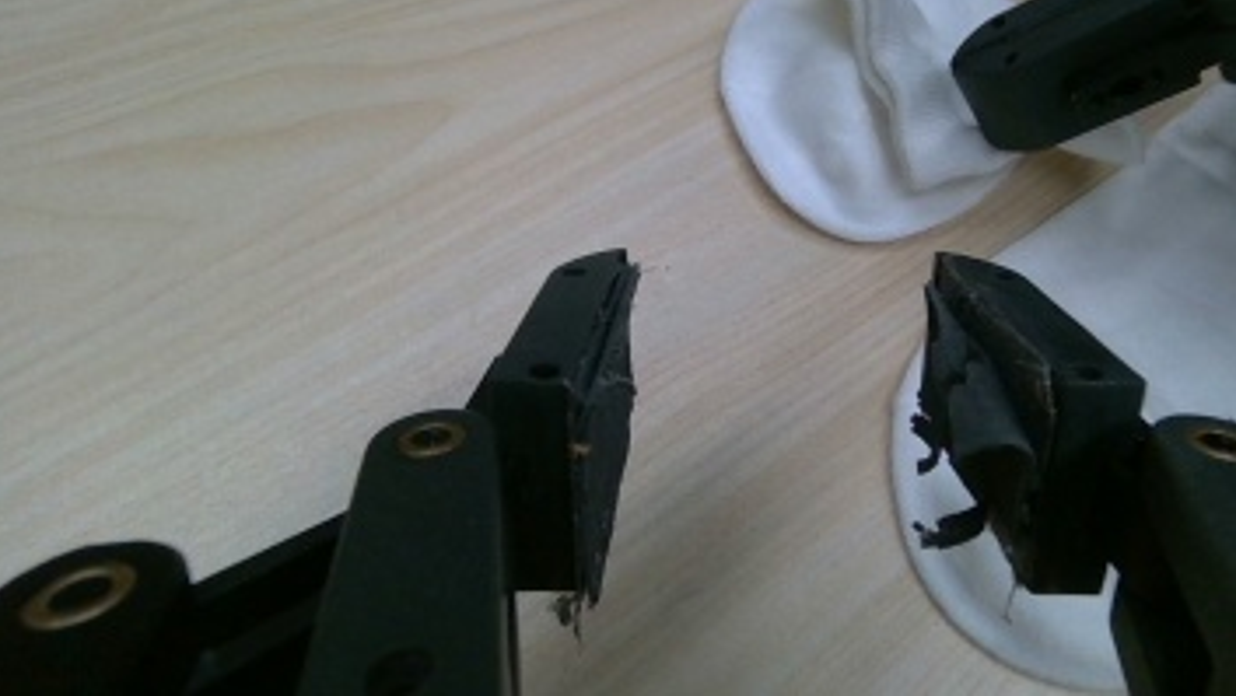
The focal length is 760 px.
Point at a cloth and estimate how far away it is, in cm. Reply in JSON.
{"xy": [856, 124], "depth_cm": 17.8}
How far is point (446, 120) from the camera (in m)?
0.165
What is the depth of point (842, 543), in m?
0.130
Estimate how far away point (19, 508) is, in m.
0.111
